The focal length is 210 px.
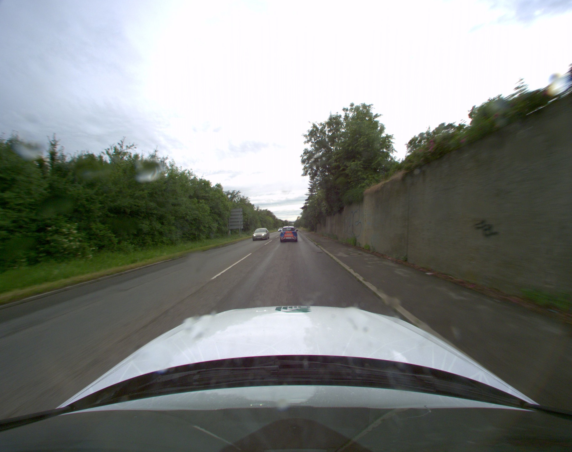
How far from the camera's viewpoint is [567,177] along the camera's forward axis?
3215mm

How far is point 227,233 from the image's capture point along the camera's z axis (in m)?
37.3

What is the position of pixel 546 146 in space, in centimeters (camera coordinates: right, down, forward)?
(421, -127, 351)

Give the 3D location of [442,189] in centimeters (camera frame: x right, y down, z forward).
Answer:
(423, -98, 594)

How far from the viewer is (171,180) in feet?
58.3

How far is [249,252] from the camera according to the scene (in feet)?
41.7

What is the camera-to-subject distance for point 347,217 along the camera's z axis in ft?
53.0

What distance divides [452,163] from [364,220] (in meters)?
6.87

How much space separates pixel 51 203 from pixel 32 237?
1676 mm

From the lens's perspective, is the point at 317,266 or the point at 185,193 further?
the point at 185,193

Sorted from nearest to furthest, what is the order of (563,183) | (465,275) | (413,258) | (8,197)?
(563,183) < (465,275) < (413,258) < (8,197)

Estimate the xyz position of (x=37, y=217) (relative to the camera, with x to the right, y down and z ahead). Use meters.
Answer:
(-11.27, -0.33, 9.54)

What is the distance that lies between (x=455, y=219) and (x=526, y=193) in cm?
169

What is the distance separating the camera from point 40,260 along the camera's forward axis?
981 cm

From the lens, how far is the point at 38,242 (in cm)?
993

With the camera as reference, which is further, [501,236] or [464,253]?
[464,253]

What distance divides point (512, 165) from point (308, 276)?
202 inches

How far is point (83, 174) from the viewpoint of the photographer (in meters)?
12.7

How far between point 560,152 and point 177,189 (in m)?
19.5

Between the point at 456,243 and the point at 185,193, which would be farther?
the point at 185,193

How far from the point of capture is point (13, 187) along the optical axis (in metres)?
8.68

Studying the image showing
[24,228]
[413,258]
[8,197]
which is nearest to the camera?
[413,258]

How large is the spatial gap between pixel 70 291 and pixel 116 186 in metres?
9.82
